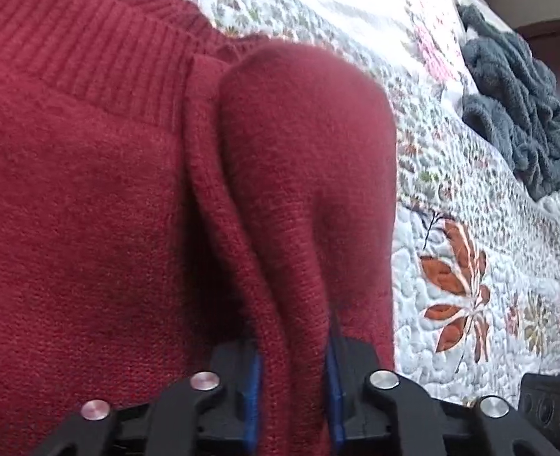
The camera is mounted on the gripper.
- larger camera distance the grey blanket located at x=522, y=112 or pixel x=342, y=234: The grey blanket located at x=522, y=112
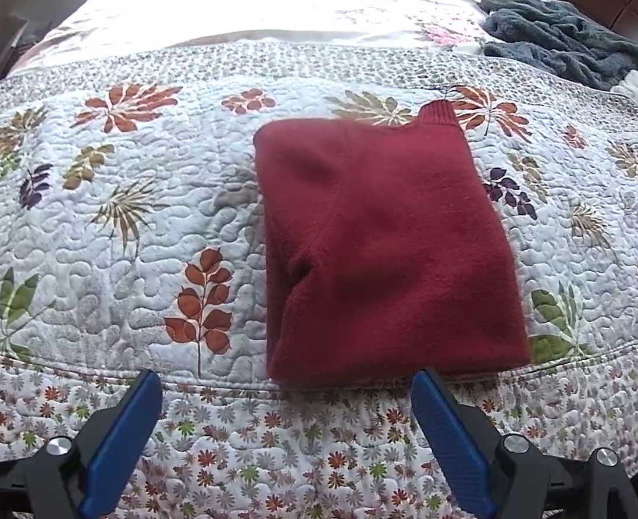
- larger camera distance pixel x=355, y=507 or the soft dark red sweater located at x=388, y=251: The soft dark red sweater located at x=388, y=251
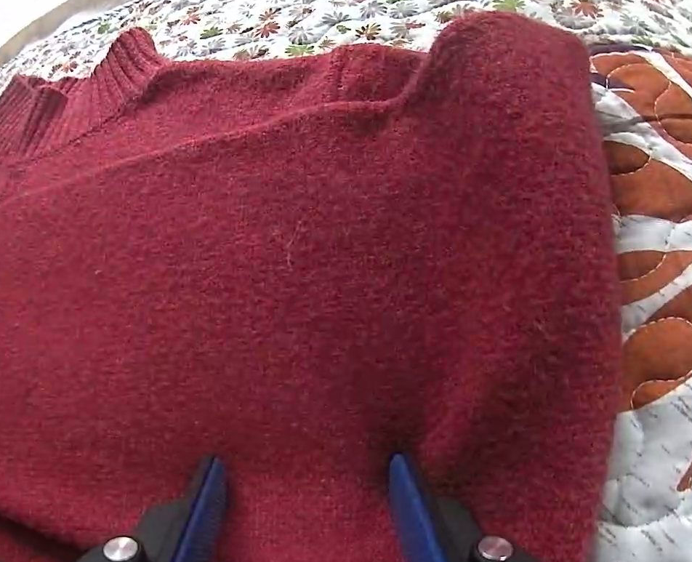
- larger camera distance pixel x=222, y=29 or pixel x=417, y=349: Pixel x=222, y=29
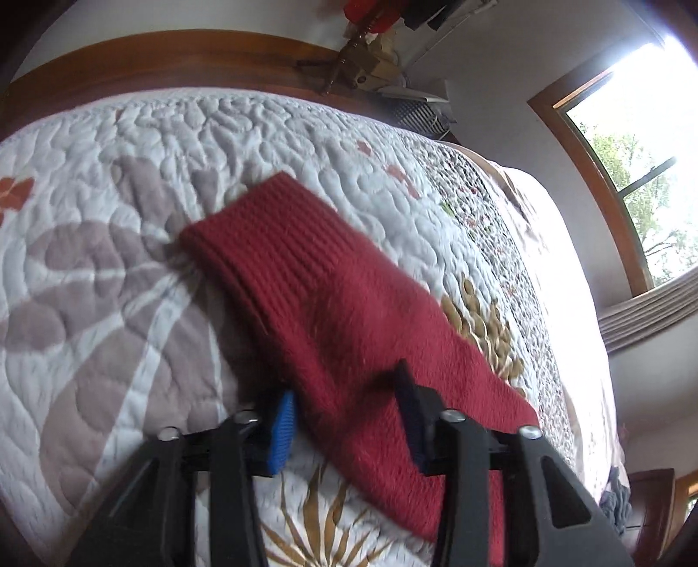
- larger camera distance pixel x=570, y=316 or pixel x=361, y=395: Pixel x=570, y=316
